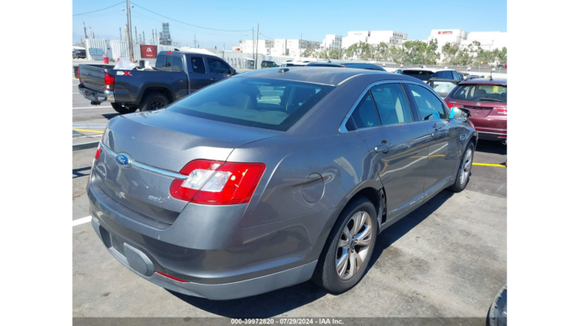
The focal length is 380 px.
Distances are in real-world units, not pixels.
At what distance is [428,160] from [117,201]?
9.68ft

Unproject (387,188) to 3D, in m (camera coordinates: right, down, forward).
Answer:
(0.82, 0.21, 3.21)

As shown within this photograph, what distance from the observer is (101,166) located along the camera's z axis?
8.61 feet

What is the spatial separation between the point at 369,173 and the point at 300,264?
0.90 metres

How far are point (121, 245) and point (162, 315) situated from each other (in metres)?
0.57

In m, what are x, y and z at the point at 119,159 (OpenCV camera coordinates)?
(-1.05, -0.02, 2.38)

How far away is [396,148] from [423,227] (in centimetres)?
144

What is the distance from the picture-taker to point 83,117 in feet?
34.9

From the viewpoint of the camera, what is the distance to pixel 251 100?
3.11m

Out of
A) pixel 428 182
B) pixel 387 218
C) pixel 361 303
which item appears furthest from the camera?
pixel 428 182

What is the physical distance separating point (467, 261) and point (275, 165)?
2424 mm

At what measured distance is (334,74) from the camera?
3.33m

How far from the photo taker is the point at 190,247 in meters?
2.06

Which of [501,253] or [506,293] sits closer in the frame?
[506,293]

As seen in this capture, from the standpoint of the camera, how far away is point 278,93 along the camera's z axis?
314 cm

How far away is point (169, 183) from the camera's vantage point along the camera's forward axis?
84.1 inches

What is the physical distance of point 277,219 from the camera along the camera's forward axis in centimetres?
221

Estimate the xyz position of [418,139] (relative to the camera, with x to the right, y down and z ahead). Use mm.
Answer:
(1242, -226, 3684)

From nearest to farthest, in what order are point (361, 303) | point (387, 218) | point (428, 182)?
point (361, 303) < point (387, 218) < point (428, 182)

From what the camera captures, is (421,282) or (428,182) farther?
(428,182)

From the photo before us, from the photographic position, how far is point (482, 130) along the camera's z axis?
808cm

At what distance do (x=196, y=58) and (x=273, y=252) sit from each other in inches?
394

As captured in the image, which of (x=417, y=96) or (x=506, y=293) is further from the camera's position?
(x=417, y=96)
